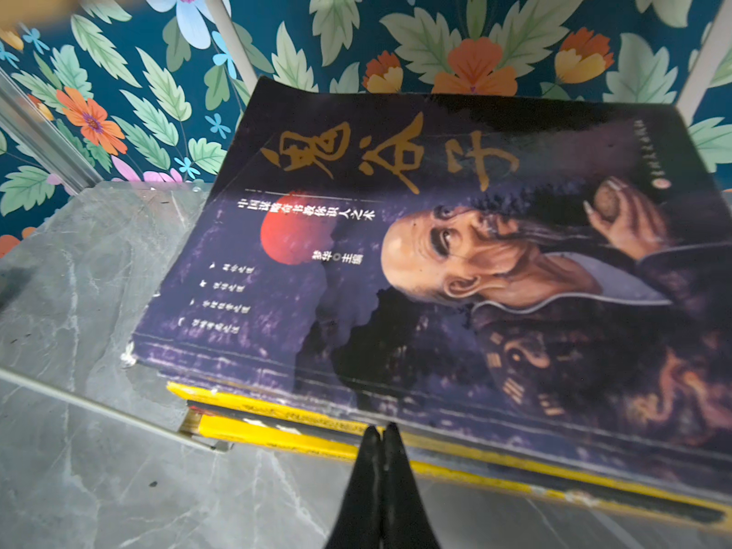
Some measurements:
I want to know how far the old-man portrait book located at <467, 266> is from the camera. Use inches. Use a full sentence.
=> The estimated depth of the old-man portrait book located at <467, 266> from the camera is 4.4 in.
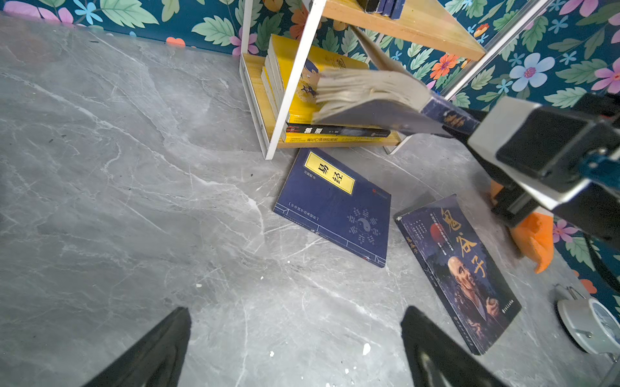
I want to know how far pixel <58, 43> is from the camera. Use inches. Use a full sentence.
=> The estimated depth of pixel <58, 43> from the camera is 12.5 in.
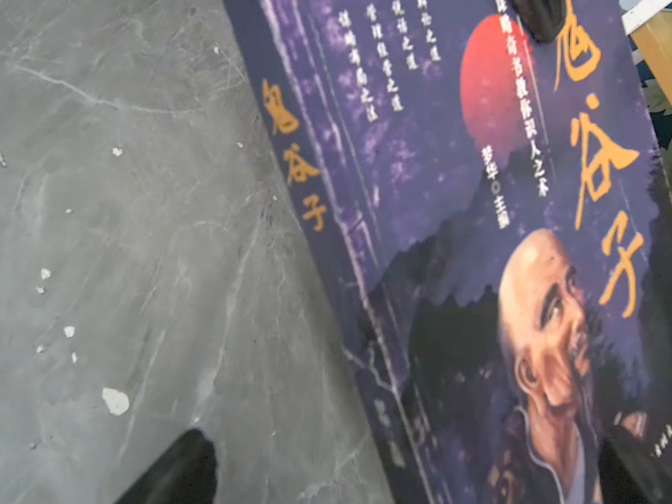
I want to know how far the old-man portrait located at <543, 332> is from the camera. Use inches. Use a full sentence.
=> The estimated depth of the old-man portrait located at <543, 332> from the camera is 5.1 in.
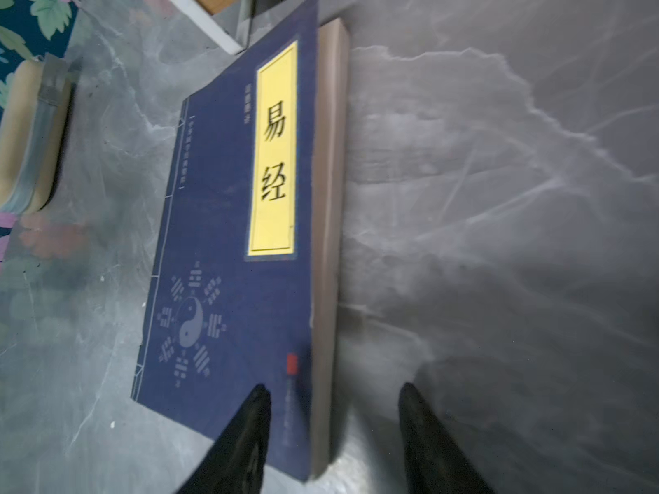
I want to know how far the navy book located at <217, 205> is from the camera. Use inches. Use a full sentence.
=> The estimated depth of the navy book located at <217, 205> from the camera is 6.0 in.
